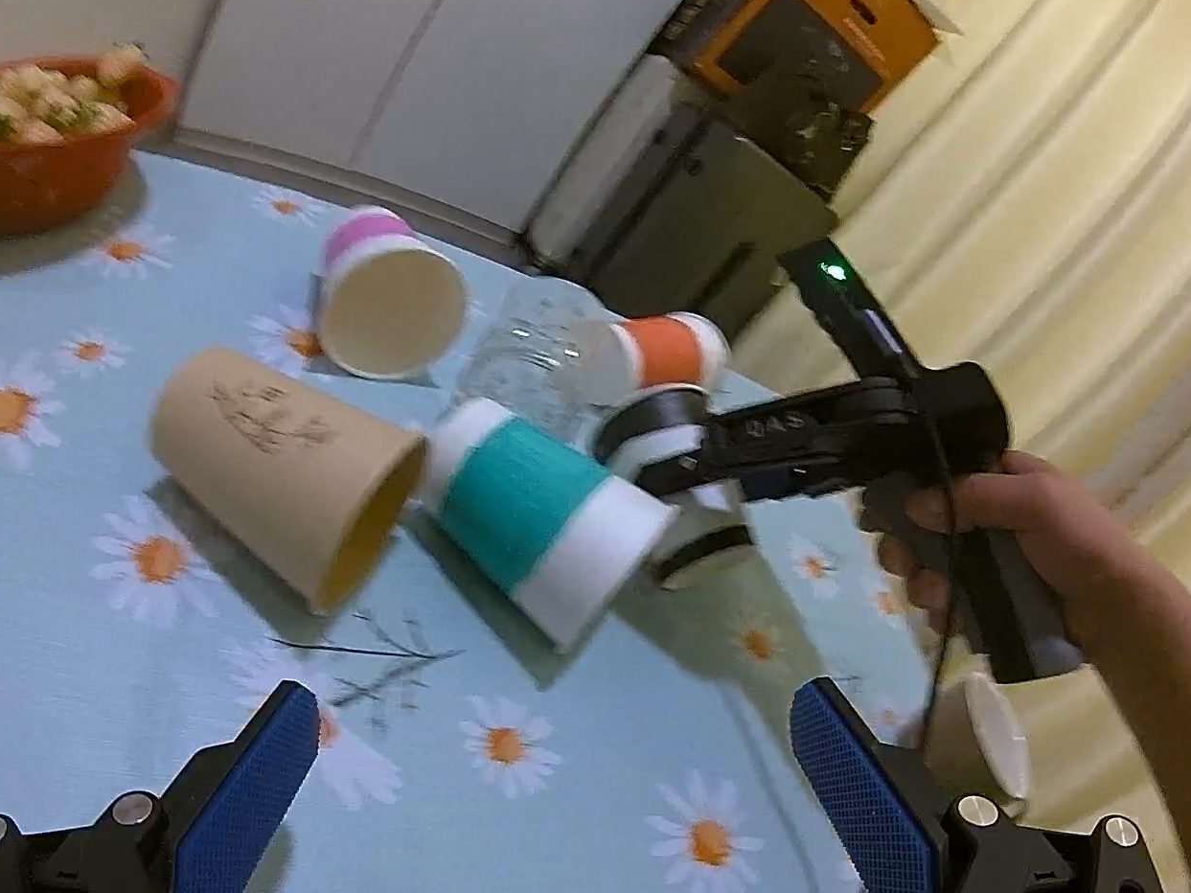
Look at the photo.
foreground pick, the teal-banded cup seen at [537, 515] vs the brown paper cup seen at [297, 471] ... the brown paper cup
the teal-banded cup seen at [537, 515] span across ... 6 centimeters
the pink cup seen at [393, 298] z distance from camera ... 26 centimeters
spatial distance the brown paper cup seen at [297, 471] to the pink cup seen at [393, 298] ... 13 centimeters
